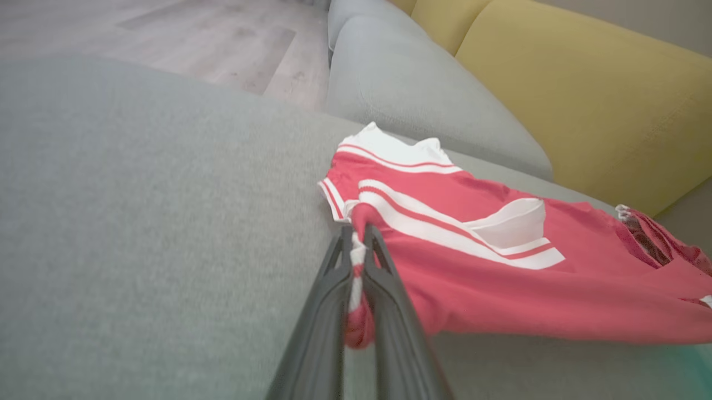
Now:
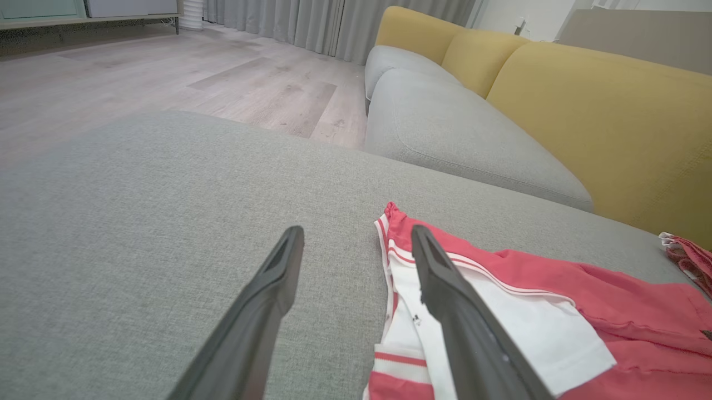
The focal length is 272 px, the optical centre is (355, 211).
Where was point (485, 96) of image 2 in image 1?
[454, 54]
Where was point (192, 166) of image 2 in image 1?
[87, 131]
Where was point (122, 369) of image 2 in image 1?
out of view
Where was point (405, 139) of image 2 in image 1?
[368, 98]
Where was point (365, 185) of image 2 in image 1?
[319, 156]
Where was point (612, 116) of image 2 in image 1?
[579, 82]
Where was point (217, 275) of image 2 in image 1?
[111, 288]
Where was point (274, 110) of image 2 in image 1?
[223, 58]
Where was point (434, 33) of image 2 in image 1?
out of view
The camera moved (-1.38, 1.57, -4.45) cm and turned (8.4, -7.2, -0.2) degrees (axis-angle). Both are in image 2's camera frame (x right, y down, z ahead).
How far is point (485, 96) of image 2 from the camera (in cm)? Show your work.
In image 1: (454, 54)
Lens distortion: small
With the camera's turn undone = (454, 54) rotated by (-8.4, 7.2, 0.2) degrees = (486, 97)
Disparity in x = 486 - 485 = 1 px, too small to triangulate
Depth by eye ≈ 153.6 cm
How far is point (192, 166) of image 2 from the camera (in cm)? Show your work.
In image 1: (87, 131)
Lens distortion: too large to triangulate
Depth by eye ≈ 28.5 cm
